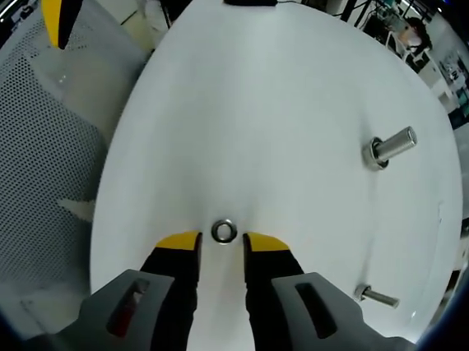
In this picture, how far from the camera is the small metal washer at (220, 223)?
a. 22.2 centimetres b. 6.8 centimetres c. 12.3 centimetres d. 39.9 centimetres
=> c
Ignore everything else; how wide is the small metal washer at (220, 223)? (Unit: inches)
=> 0.7 inches
